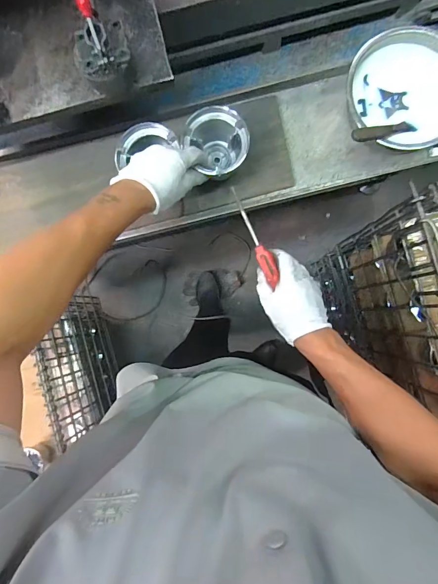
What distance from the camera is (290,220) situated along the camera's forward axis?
1.371 metres

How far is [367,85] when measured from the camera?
514mm

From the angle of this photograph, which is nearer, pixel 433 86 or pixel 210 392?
pixel 210 392

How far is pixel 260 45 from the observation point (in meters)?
0.620

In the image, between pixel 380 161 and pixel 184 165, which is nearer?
pixel 184 165

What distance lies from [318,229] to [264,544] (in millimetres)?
1297

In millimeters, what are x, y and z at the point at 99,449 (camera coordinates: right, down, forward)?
(-102, 135, 302)

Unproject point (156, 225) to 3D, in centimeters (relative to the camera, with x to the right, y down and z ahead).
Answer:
(-10.1, -10.8, 57.3)

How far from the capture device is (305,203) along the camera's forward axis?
1.340 m

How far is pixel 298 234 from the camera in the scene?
1375 mm

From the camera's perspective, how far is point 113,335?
4.392 feet

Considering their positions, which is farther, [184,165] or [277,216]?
[277,216]

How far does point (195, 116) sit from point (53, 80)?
0.610 feet

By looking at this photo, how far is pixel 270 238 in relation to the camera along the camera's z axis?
1406 mm

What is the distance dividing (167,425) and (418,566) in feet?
0.646

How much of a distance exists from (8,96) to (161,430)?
1.515 ft

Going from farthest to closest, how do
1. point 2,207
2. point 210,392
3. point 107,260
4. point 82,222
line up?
point 107,260 → point 2,207 → point 210,392 → point 82,222

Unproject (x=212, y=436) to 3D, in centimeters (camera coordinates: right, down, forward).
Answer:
(-0.5, 12.2, 29.8)

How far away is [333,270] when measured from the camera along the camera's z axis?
3.046ft

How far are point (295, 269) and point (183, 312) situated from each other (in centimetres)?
91.6

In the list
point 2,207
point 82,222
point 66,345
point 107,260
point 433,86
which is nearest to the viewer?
point 82,222

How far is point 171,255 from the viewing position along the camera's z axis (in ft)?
4.400

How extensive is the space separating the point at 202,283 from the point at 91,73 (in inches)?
36.69
